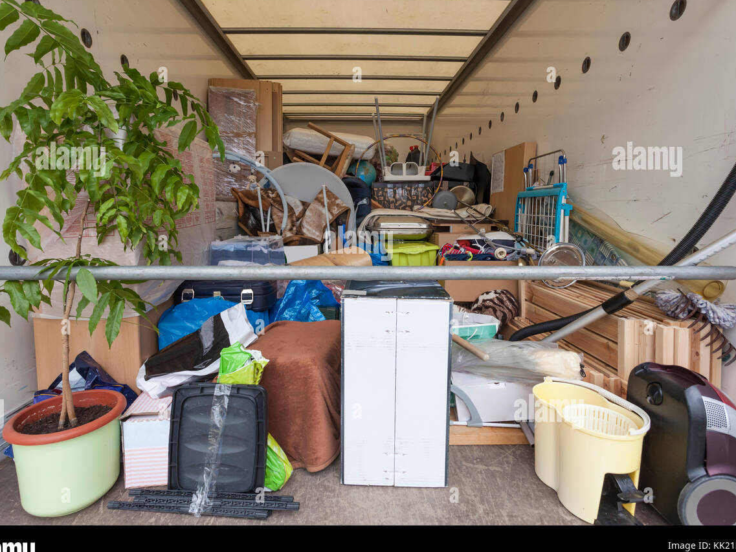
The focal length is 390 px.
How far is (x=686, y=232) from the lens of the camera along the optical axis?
179 centimetres

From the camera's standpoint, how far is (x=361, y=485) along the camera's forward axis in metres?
1.44

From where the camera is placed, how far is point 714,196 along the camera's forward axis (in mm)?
1569

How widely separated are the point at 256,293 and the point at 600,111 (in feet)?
7.86

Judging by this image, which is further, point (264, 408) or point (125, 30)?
point (125, 30)

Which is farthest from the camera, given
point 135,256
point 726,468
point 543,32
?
point 543,32

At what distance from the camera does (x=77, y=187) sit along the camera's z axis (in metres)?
1.27

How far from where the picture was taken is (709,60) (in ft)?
5.50

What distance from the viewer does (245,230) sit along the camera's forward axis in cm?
379

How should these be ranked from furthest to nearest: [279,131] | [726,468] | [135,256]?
[279,131]
[135,256]
[726,468]

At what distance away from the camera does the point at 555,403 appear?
138cm

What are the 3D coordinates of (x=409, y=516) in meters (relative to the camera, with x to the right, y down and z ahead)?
(0.13, 0.79, 1.29)

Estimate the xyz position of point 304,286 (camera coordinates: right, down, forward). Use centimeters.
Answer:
(-42, 7, 254)

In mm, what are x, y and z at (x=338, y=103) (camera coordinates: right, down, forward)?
(-420, -2433, 5508)

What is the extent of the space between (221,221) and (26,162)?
2372 millimetres

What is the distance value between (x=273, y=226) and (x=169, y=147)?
66.3 inches

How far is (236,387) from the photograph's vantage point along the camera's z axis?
1.33 metres

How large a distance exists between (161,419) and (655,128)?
2.58 meters

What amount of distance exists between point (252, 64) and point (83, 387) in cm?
407

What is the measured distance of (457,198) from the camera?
4.62 m

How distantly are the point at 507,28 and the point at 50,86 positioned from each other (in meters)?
3.80
